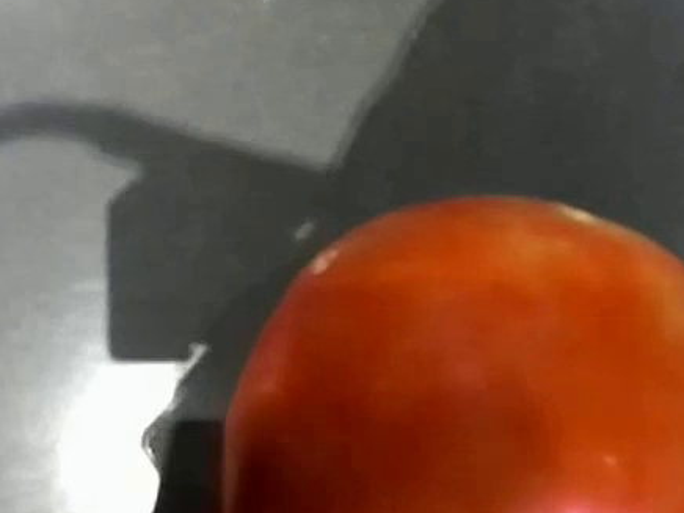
Q1. camera to point column 18, row 220 distance pls
A1. 20.7cm

Q2. What's the camera depth reading for the apple at pixel column 502, row 458?
A2. 13.3cm

Q3. Let me know the depth of point column 331, row 71.
A3. 20.8cm

Q4. What's the range from the camera to point column 291, row 454?
A4. 14.3cm

Q5. How far off is point column 440, row 411 from point column 410, row 192?
A5. 8.1cm

Q6. Which lies at the greater depth: point column 410, row 192 or point column 440, row 411?
A6. point column 410, row 192

